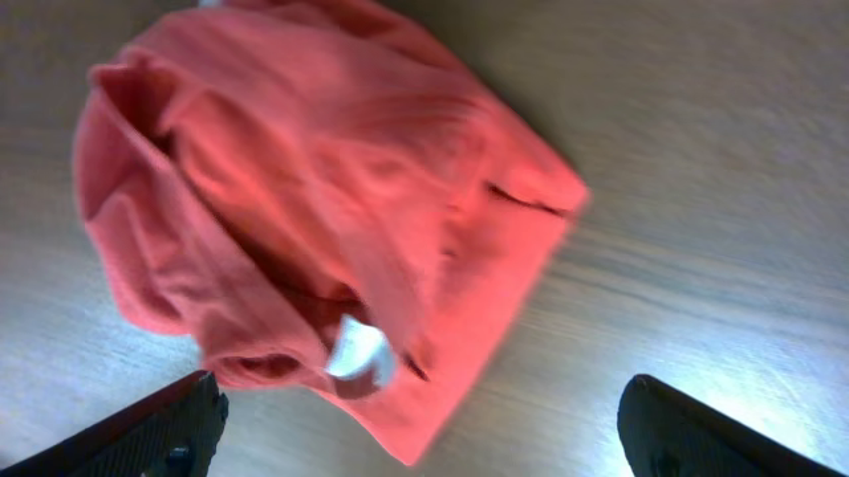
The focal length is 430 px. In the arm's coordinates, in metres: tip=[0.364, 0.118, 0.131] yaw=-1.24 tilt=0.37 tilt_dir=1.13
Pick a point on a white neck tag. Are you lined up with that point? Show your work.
White neck tag: at (361, 353)
Spot straight below the gripper: (487, 272)
Offset right in the picture: about -0.055 m
Offset up in the picture: about -0.036 m
Picture right, in the arm's axes = (cos(yaw), sin(yaw)) = (cos(-1.24), sin(-1.24)) = (0.325, -0.946)
Picture up, in the arm's axes = (-sin(yaw), cos(yaw)) = (0.946, 0.325)
Move = offset right * picture right + offset up * picture up = -0.055 * (0.325, -0.946) + (-0.036) * (0.946, 0.325) = (-0.052, 0.040) m
New position = tip + move = (0.364, 0.118) + (-0.052, 0.040) = (0.312, 0.158) m
Distance to move = sqrt((-0.052)^2 + 0.040^2) = 0.066 m
Lined up (within 0.02 m)? 0.066 >= 0.02, so no
